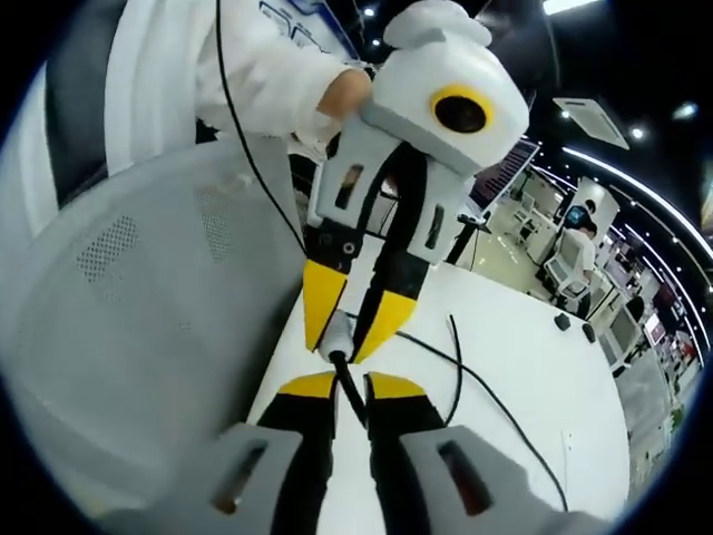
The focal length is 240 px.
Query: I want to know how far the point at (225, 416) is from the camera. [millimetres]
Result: 204 millimetres.
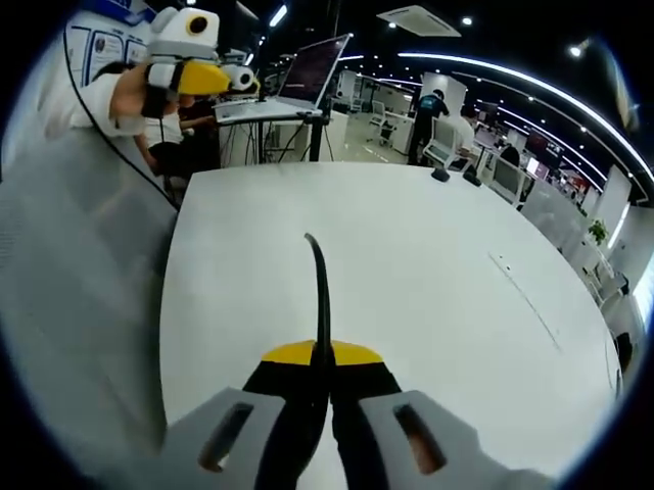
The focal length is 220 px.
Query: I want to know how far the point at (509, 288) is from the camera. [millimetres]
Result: 296 millimetres.
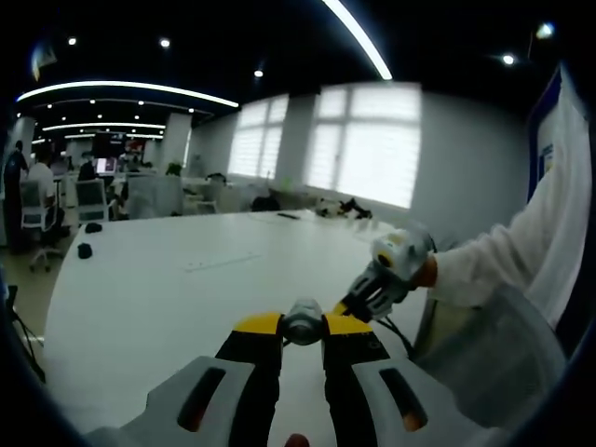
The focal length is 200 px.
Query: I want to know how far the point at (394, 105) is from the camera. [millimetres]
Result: 2077 millimetres.
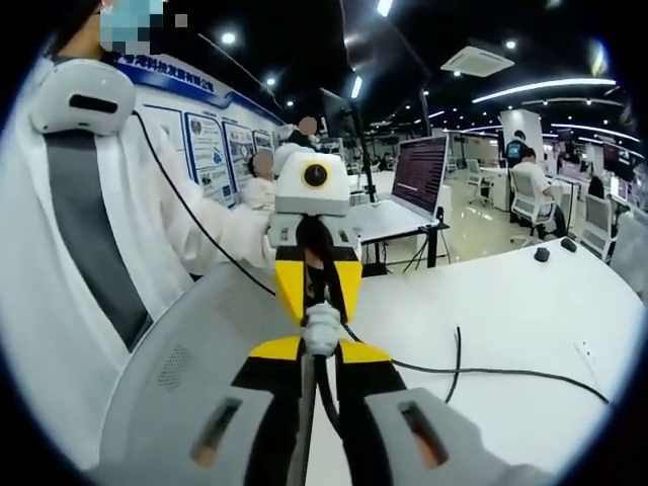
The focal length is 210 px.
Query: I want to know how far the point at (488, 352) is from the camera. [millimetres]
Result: 278 millimetres.
